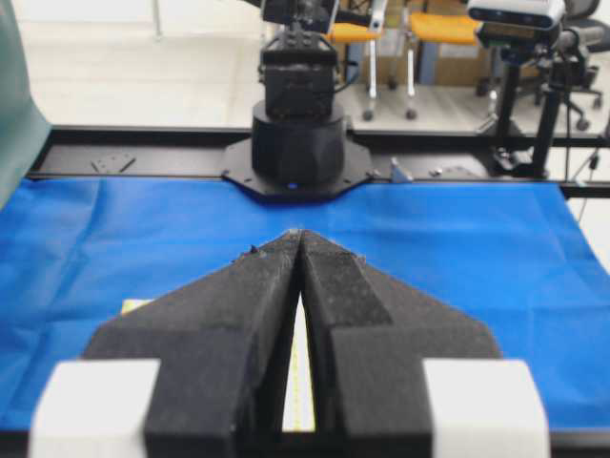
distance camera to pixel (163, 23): 4.3 m
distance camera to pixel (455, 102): 3.2 m
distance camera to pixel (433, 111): 3.1 m
